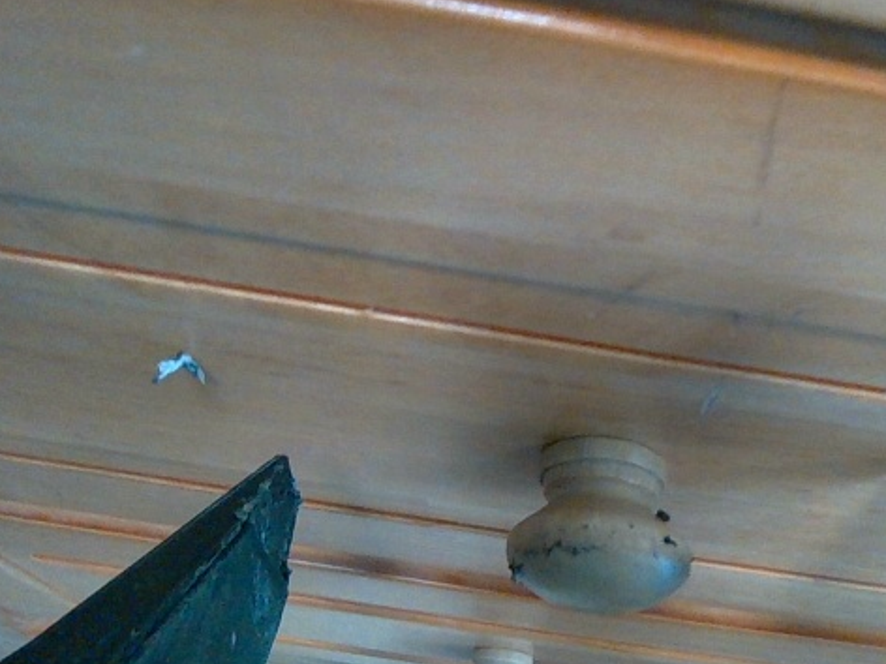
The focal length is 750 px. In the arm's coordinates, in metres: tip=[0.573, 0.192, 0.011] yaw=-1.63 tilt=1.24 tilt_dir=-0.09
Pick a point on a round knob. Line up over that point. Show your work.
Round knob: pixel (601, 528)
Spot straight below the gripper: (587, 472)
Error right in the image ≈ 0.001 m
Error up in the image ≈ -0.009 m
Image right, in the arm's axes = (cos(yaw), sin(yaw)) = (cos(-1.63), sin(-1.63)) = (-0.059, -0.998)
Image up, in the arm's axes = (-sin(yaw), cos(yaw)) = (0.998, -0.059)
Move = error right × image right + error up × image up = 0.001 × (-0.059, -0.998) + (-0.009) × (0.998, -0.059) = (-0.009, 0.000) m
Goal = tip + move = (0.573, 0.192) + (-0.009, 0.000) = (0.564, 0.192) m
Distance to move = √((-0.009)² + 0.000²) = 0.009 m
Lined up to begin with (within 0.02 m)? 0.009 < 0.02, so yes
